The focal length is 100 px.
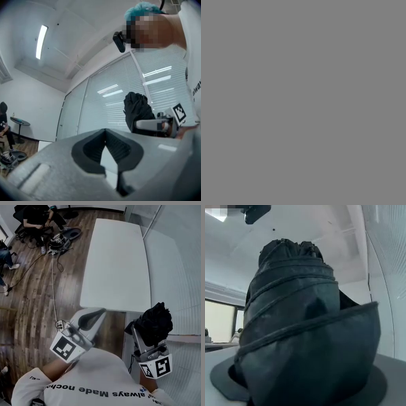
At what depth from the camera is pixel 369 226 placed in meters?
0.87

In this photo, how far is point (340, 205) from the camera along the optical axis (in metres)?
1.55

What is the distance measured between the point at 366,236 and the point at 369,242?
9.9 cm

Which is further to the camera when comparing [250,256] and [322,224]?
[250,256]

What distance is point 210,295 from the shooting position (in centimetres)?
199.8

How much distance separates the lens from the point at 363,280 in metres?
2.85

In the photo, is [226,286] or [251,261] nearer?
[226,286]

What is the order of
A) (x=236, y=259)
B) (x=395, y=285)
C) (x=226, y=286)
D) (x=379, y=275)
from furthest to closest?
(x=236, y=259), (x=226, y=286), (x=379, y=275), (x=395, y=285)

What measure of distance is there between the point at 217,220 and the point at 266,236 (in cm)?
131.2

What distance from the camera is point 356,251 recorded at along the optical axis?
2.96 m

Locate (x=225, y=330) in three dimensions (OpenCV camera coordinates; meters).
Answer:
(-2.416, 0.832, 2.600)

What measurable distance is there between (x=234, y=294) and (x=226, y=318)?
889 mm

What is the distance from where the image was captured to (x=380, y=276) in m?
1.08

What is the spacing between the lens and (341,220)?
1.93 m

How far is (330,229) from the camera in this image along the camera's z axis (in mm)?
2142

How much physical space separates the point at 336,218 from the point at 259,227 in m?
1.84

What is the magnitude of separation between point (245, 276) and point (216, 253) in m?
1.11

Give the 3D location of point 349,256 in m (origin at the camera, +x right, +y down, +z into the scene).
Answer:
(1.587, -1.672, 3.223)

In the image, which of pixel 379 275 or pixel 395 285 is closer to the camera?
pixel 395 285

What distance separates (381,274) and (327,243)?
220.1 cm

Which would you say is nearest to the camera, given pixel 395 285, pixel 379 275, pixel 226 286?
pixel 395 285

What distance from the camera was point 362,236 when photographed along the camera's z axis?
132.2cm

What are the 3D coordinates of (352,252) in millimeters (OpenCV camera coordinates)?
(1582, -1746, 3009)
